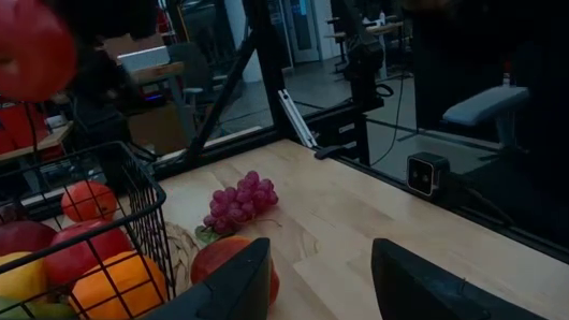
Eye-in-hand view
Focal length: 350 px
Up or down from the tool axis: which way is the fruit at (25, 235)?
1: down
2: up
1
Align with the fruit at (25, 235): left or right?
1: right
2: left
2
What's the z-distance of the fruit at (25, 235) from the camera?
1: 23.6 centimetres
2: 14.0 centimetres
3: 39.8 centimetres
3
